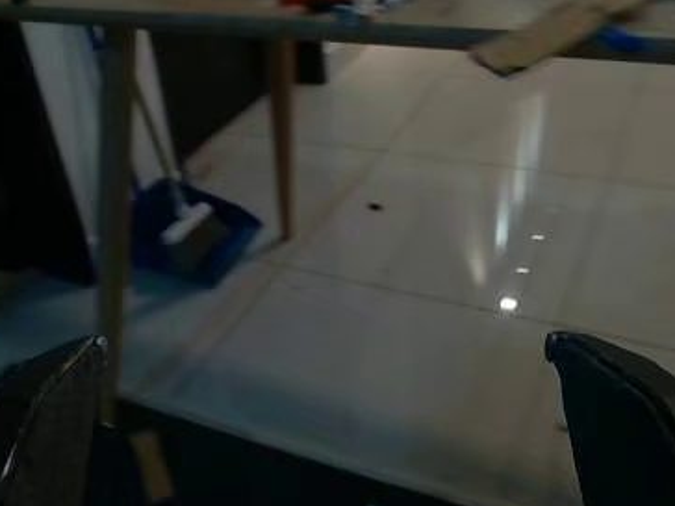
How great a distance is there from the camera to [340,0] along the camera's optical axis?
2.322ft

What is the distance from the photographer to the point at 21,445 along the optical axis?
0.253 ft

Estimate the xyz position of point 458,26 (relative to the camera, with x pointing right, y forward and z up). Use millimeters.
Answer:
(98, 619, 185)

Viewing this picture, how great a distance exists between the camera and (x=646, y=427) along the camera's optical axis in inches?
3.50

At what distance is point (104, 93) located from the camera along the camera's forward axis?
97.6 centimetres

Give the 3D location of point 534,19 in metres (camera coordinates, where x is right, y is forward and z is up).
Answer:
(0.149, 0.581, 0.178)

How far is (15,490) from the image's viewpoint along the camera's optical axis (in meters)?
0.074

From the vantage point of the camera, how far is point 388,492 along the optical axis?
1123 mm

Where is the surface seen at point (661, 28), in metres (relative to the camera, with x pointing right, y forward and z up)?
(0.235, 0.567, 0.164)

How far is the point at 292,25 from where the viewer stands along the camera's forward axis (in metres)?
0.700

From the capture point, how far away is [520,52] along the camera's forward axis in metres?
0.555

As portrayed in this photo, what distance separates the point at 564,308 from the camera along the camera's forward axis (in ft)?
4.758

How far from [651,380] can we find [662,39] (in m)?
0.532
